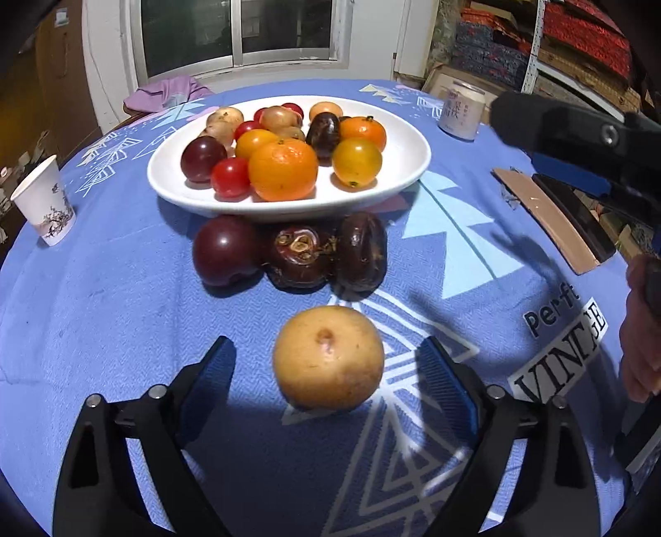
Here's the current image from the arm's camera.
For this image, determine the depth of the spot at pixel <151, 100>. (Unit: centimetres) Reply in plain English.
The scene depth at the spot at pixel <151, 100> is 66.3 cm.
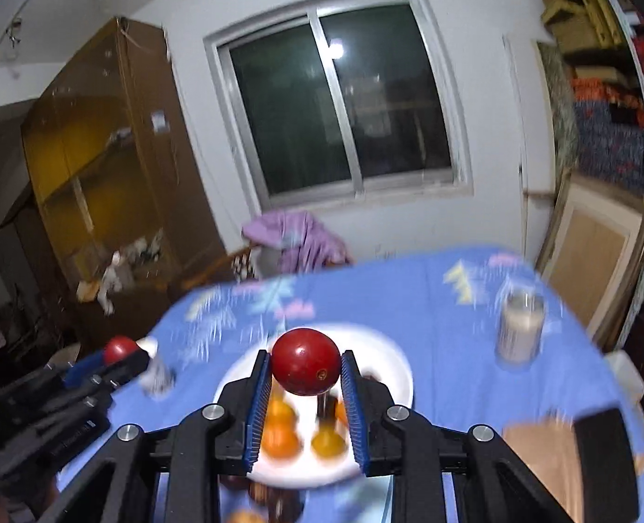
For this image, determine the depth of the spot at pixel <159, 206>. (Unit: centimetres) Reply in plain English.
The scene depth at the spot at pixel <159, 206> is 112.2 cm.
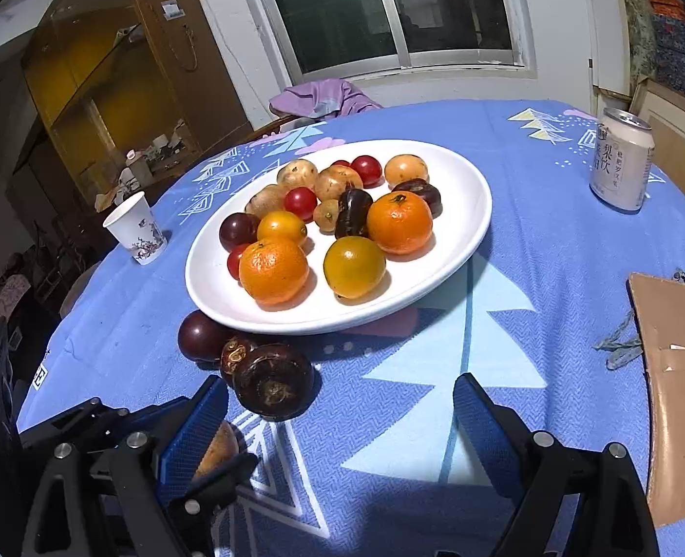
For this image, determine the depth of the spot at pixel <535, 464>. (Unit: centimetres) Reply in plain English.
The scene depth at the spot at pixel <535, 464> is 5.4 cm.
